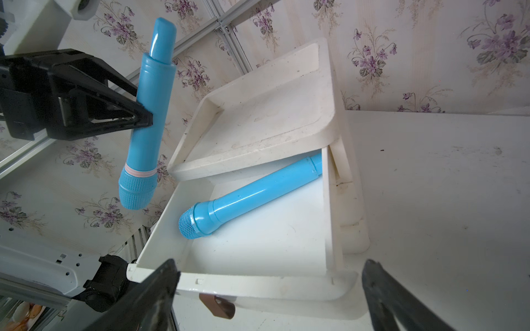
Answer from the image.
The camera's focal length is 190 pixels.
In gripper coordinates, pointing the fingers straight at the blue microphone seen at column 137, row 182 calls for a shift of 169 mm to the left and 38 mm down.
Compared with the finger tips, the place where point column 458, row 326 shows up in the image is lower.
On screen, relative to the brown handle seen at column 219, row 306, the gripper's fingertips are higher.
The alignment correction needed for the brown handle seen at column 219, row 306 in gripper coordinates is 45 mm to the left and 102 mm down.
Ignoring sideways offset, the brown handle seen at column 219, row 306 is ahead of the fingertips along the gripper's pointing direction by 38 mm.
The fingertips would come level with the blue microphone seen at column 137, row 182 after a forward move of 140 mm.
